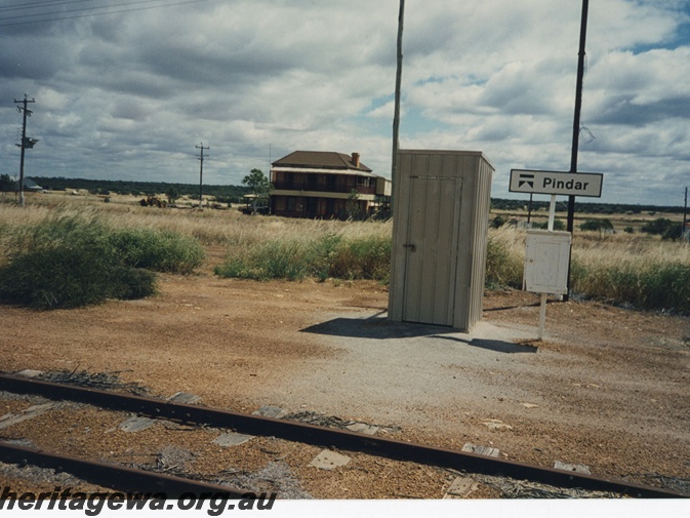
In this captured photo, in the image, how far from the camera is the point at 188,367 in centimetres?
693

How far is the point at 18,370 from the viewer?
6.56m

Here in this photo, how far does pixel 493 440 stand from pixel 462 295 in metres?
4.25

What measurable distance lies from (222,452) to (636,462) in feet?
10.6

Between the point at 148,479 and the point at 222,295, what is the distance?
27.4ft

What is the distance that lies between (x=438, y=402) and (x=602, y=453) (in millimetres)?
1615

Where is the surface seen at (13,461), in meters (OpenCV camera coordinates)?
(-2.49, 1.52, 4.55)

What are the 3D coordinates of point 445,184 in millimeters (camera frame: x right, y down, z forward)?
(1504, -1120, 9035)

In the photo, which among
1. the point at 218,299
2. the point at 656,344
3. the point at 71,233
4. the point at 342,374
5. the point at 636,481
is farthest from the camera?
the point at 71,233

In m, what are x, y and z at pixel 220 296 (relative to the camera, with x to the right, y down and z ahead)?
(-2.53, 0.77, 12.31)

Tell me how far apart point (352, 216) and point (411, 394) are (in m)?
14.2

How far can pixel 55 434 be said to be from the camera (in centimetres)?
497

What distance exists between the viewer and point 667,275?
1293cm

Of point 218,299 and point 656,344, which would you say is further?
point 218,299

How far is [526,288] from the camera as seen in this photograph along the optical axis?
8.65 metres

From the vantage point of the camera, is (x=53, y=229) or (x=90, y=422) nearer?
(x=90, y=422)

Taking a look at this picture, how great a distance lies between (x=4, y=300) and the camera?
10.6 m

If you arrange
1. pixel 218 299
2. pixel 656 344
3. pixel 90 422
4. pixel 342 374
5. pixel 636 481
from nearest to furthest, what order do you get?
pixel 636 481
pixel 90 422
pixel 342 374
pixel 656 344
pixel 218 299

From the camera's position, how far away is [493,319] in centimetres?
1095

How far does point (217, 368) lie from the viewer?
694 centimetres

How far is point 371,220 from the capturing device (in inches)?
774

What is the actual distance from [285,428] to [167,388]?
1.67 m

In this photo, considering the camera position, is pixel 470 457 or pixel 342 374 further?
pixel 342 374
